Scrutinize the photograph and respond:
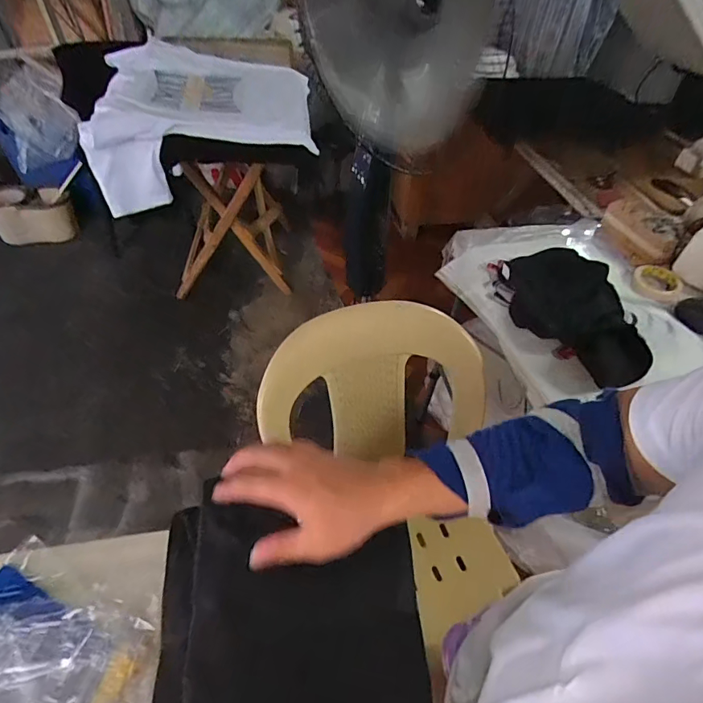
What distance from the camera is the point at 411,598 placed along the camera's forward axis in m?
0.447

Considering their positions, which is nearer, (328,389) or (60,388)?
(328,389)

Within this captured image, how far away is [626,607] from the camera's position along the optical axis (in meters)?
0.240

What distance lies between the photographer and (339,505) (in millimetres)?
388

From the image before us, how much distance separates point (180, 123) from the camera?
1.308 m

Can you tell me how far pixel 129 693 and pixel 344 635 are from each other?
0.228m

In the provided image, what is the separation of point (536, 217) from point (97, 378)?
2.368 meters

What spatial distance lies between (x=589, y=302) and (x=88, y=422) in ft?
5.583

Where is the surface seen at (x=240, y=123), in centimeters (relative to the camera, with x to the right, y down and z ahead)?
(-34.8, -71.3, 141.8)

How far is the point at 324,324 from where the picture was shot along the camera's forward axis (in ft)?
2.685

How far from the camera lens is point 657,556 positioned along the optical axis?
0.766ft

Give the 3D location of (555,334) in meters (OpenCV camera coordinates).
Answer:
(0.386, -0.033, 0.859)

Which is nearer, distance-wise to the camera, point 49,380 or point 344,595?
point 344,595

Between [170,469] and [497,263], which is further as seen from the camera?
[170,469]

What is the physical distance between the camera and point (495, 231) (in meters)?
1.144

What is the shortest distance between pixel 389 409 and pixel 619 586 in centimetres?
67.5

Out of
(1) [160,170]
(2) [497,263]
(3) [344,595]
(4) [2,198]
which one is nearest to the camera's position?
(3) [344,595]

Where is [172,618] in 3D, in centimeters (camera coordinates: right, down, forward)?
(-17.0, 25.4, 43.1)

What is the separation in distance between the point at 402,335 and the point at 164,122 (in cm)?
97.9

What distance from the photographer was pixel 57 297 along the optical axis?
228.6 cm

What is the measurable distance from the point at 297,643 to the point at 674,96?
246.7 cm

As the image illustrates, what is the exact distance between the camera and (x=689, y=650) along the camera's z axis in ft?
0.642

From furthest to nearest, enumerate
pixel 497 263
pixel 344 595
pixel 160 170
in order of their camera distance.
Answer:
pixel 160 170 > pixel 497 263 > pixel 344 595
